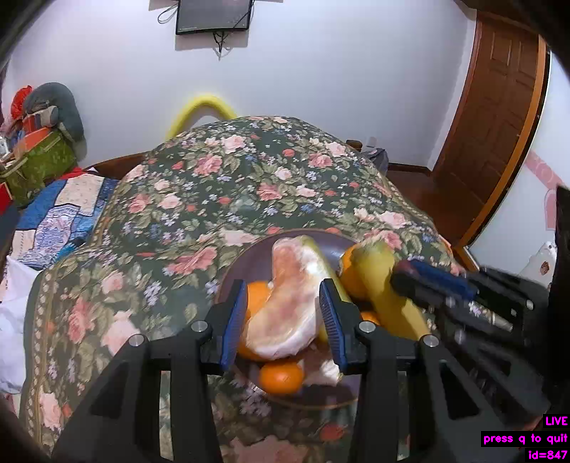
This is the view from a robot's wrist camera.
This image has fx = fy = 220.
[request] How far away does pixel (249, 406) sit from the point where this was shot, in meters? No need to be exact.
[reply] 0.13 m
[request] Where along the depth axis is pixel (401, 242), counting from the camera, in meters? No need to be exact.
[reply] 0.29 m
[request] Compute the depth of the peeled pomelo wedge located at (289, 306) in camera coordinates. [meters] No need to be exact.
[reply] 0.13 m
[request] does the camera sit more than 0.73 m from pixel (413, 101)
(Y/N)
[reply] Y
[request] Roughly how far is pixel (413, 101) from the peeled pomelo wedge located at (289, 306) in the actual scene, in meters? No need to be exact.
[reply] 1.94 m
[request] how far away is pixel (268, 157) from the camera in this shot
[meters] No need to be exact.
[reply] 0.46 m
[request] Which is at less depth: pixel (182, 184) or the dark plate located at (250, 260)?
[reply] the dark plate located at (250, 260)
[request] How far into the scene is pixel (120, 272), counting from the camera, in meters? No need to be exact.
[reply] 0.20 m
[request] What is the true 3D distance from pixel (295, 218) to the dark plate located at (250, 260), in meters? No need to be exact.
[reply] 0.14 m
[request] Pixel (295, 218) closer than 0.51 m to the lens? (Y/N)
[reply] Y
